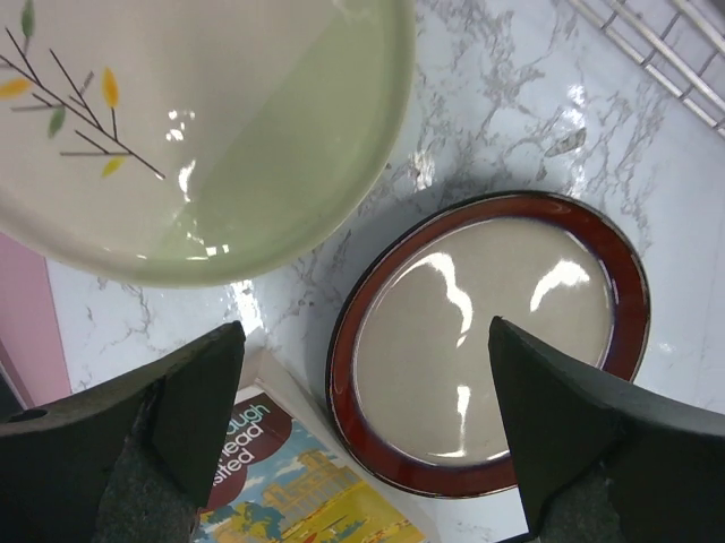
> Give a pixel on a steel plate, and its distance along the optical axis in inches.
not in view
> is there a pale yellow plate here
yes
> Measure how far point column 104, row 360 and the red-rimmed plate seen at column 436, row 351 are from each other. Give it in inches.
7.4 inches
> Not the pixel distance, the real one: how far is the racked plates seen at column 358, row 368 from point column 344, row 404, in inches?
no racked plates visible
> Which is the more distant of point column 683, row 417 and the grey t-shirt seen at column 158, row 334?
not in the image
> Estimate depth: point column 218, row 148. Give it in inches.
8.0 inches
